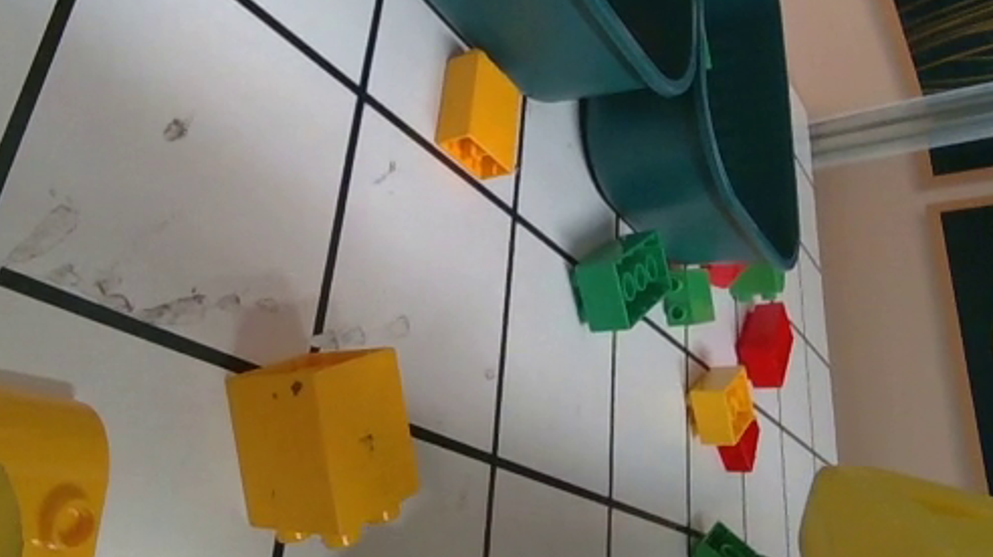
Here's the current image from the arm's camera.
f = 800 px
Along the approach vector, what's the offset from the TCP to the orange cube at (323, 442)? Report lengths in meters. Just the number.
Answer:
0.073
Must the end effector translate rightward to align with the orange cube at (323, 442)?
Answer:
No.
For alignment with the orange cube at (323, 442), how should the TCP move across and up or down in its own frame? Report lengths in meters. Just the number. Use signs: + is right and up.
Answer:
[-0.019, -0.058]
